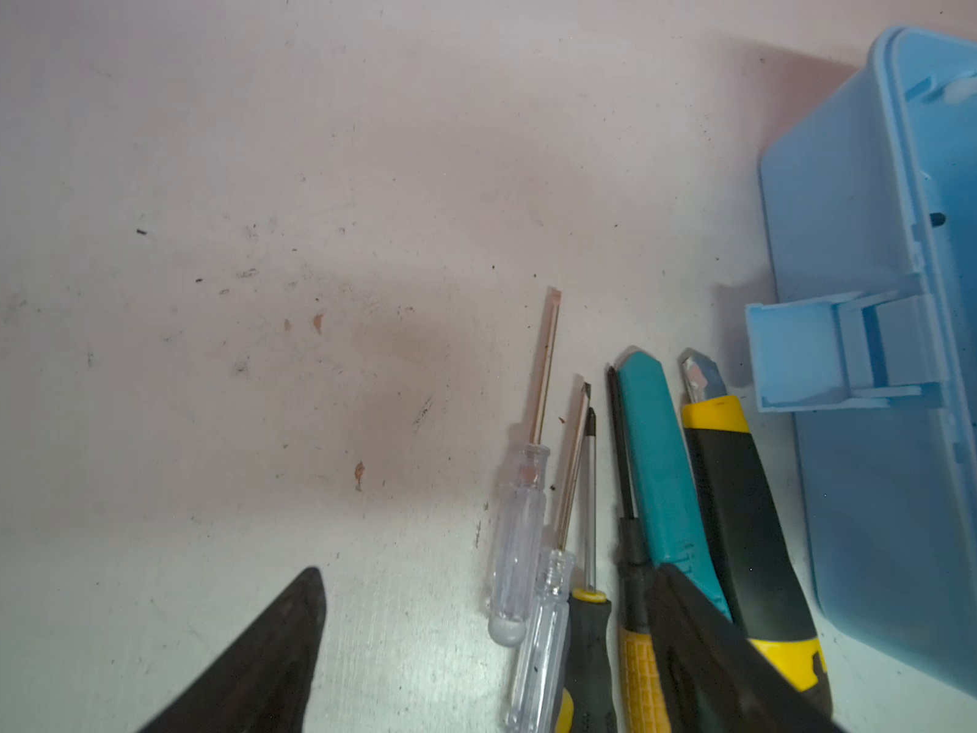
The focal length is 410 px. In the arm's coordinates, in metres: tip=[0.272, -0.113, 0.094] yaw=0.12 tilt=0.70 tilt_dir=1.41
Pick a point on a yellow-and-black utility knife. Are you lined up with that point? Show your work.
Yellow-and-black utility knife: pixel (738, 512)
Going straight down, the gripper lands at: (435, 530)
Offset right in the image ≈ 0.139 m
Offset up in the image ≈ 0.003 m
Image right, in the arm's axes = (cos(yaw), sin(yaw)) = (cos(0.12), sin(0.12)) = (0.993, 0.120)
Image up, in the arm's axes = (-sin(yaw), cos(yaw)) = (-0.120, 0.993)
Move = offset right × image right + offset up × image up = 0.139 × (0.993, 0.120) + 0.003 × (-0.120, 0.993) = (0.138, 0.020) m
New position = tip + move = (0.272, -0.113) + (0.138, 0.020) = (0.410, -0.093) m
Distance to move = √(0.138² + 0.020²) = 0.139 m
Lined up (within 0.02 m)? 0.139 ≥ 0.02, so no
